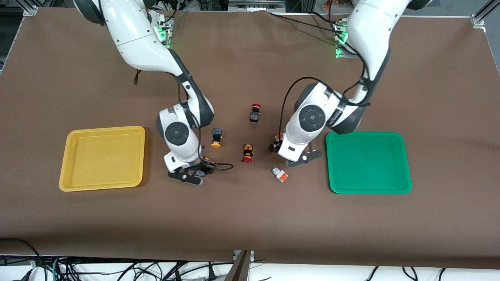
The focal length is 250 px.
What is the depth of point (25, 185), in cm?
104.7
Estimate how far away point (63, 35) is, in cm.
128.6
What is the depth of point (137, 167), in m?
1.052
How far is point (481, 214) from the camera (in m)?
1.014
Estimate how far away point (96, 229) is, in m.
0.989
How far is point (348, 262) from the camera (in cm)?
95.3
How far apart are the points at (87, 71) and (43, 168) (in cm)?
48.2
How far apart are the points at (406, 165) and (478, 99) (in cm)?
51.3
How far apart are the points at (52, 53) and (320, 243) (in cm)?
151.4
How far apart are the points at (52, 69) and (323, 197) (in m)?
1.390
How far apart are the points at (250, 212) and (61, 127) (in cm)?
91.3
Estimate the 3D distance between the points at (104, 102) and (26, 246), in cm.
64.3
